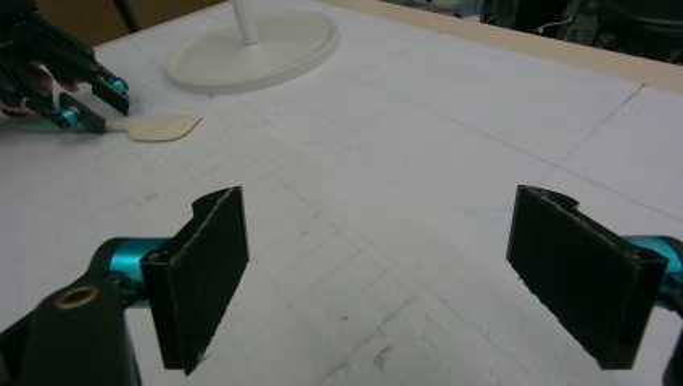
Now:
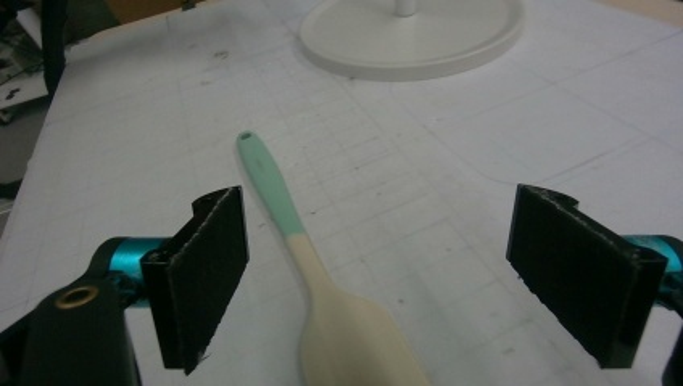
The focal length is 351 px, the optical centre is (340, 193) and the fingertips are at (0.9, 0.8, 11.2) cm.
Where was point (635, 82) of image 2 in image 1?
[405, 69]
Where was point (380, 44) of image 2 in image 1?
[232, 66]
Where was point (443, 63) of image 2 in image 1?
[277, 73]
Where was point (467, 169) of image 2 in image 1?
[290, 140]
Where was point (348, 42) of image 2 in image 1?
[206, 69]
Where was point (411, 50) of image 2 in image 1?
[255, 67]
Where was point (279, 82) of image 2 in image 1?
[152, 107]
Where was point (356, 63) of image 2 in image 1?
[213, 83]
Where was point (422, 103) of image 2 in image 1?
[263, 104]
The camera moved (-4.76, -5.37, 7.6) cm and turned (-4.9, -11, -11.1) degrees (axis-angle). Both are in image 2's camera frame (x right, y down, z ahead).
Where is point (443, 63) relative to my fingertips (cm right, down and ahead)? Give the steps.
Same point in image 1: (277, 73)
Lens distortion: small
With the camera's turn undone = (277, 73) rotated by (4.9, 11, 11.1) degrees = (371, 36)
Shift in x = 371 - 443 = -72 px
Pixels from centre = 371 - 340 = 31 px
Depth = (focal length · move right - pixels from centre · move ahead) / shift = (351 · (-4.76) - 31 · 7.6) / (-72) = (-1670.76 - 235.6) / (-72) = -1906.36 / (-72) = 26.5 cm
Right of the camera ≈ 7.9 cm
Down from the camera ≈ -9.9 cm
Offset = (right, down, depth) - fingertips = (7.9, -9.9, 26.5) - (0.9, 0.8, 11.2) = (7.0, -10.7, 15.3) cm
If I closed now, would that point be between the fingertips? no
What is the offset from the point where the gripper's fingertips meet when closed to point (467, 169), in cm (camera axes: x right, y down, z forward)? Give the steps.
Same point in image 1: (290, 140)
Lens distortion: small
With the camera's turn undone = (290, 140) rotated by (4.9, 11, 11.1) degrees = (371, 107)
Shift in x = 371 - 467 = -96 px
Pixels from centre = 371 - 340 = 31 px
Depth = (focal length · move right - pixels from centre · move ahead) / shift = (351 · (-4.76) - 31 · 7.6) / (-96) = (-1670.76 - 235.6) / (-96) = -1906.36 / (-96) = 19.9 cm
Right of the camera = (x - centre x) · depth / focal length = (467 - 340) · 19.9 / 351 = 7.2 cm
Down from the camera = (y - centre y) · depth / focal length = (169 - 193) · 19.9 / 351 = -1.4 cm
Offset = (right, down, depth) - fingertips = (7.2, -1.4, 19.9) - (0.9, 0.8, 11.2) = (6.3, -2.2, 8.7) cm
If I closed now, would that point be between the fingertips? no
